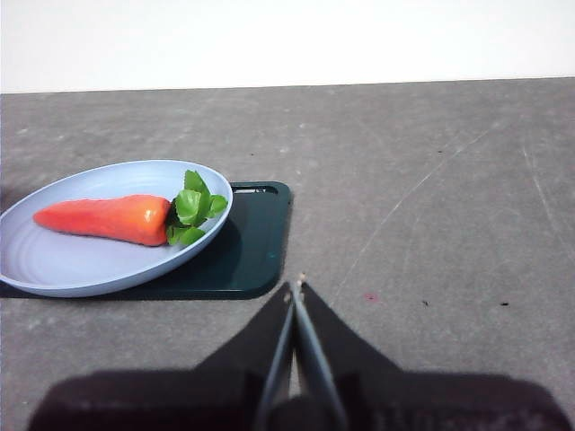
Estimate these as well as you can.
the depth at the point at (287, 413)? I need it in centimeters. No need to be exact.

9 cm.

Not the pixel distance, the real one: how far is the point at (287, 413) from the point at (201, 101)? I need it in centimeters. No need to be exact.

67 cm.

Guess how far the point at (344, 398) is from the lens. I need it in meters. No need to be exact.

0.07 m.

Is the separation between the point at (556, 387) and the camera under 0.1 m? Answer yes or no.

No.

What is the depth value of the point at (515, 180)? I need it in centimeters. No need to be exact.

42 cm.

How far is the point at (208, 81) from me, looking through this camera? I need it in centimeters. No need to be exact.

76 cm.

